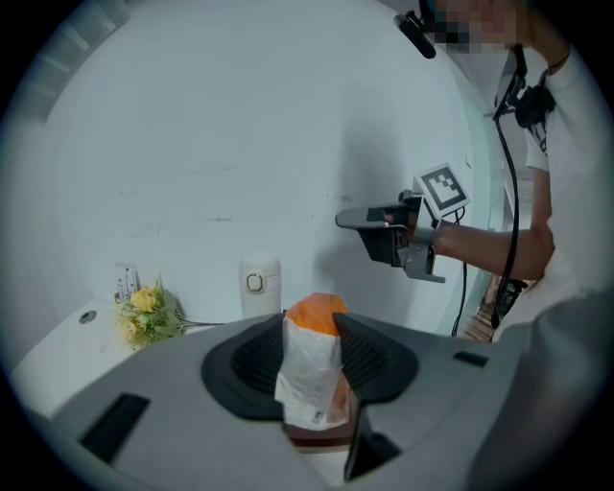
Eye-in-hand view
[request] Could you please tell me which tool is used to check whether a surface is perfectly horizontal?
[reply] A spirit level
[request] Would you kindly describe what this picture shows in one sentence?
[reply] A fisheye view shows a gripper holding an orange and white packet over a pale surface, with flowers and a white container nearby and a person on the right wearing a device on their arm.
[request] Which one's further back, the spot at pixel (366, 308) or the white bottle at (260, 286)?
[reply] spot at pixel (366, 308)
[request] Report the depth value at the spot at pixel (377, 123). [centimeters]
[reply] 30.3
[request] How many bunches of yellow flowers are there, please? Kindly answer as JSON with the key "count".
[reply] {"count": 1}
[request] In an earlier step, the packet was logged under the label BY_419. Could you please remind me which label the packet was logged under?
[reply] BY_419
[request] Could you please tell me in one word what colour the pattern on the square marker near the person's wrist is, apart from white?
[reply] Black
